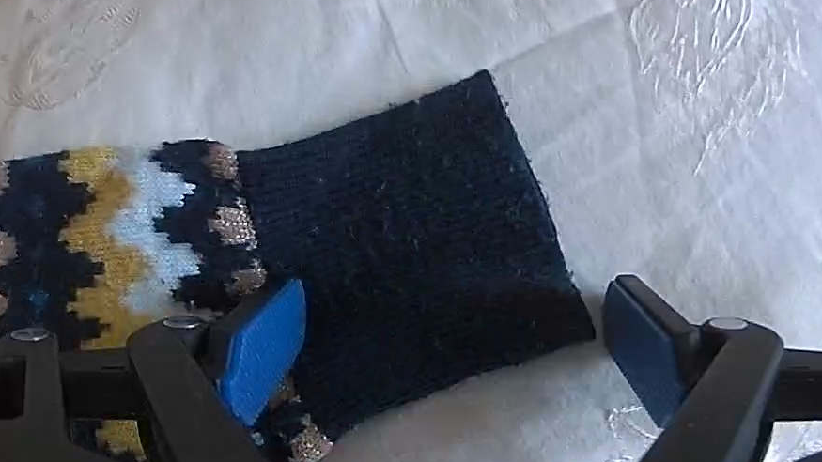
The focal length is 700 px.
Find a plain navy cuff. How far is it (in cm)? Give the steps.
Pixel: (422, 255)
Edges: (355, 121), (453, 384)
Span in pixels = √((453 − 355)² + (384 − 121)²) = 281 px
Real span ≈ 6.8 cm
Distance = focal length × real span / span in pixels = 700 × 6.8 / 281 = 16.9 cm
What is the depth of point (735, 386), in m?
0.076
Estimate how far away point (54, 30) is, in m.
0.201
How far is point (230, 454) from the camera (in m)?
0.063
